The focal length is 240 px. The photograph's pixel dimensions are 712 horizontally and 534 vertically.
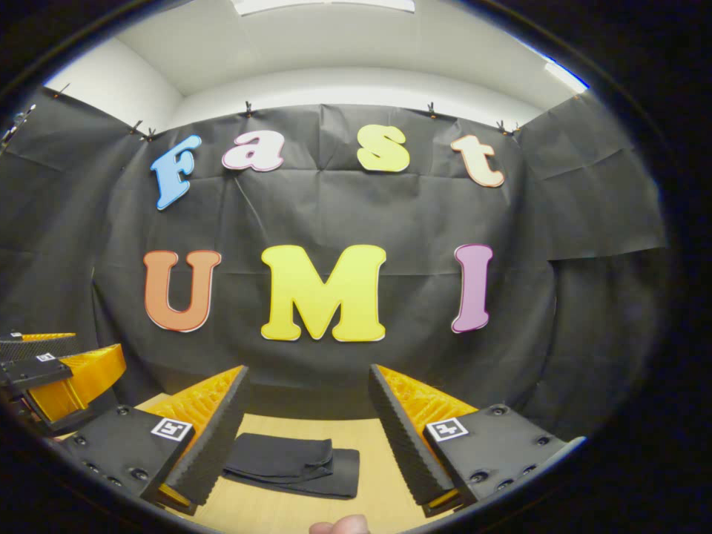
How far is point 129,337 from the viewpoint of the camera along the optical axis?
47.1 cm

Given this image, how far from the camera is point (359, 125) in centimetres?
75.5

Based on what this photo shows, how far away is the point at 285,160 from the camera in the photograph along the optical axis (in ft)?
2.270

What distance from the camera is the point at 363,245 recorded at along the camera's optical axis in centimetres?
64.9

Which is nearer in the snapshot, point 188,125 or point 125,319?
point 125,319

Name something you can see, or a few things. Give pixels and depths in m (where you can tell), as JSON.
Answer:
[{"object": "jeans", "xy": [291, 463]}, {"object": "black cloth wall", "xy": [317, 216], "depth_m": 0.656}]

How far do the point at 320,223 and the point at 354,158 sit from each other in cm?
30.1

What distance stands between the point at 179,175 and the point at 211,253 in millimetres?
392

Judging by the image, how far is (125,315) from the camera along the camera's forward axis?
476mm

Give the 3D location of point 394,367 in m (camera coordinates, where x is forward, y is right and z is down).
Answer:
(0.611, 0.119, 0.318)

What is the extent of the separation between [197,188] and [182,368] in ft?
2.257

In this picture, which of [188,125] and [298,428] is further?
[188,125]

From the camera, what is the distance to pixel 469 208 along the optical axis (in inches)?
28.60

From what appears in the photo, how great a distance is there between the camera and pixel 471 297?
0.669 meters

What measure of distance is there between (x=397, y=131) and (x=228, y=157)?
0.640 m

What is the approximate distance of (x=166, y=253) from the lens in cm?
56.6

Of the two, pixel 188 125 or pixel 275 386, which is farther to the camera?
pixel 188 125

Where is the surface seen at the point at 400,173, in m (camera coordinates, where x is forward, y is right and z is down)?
(0.730, 0.162, -0.349)
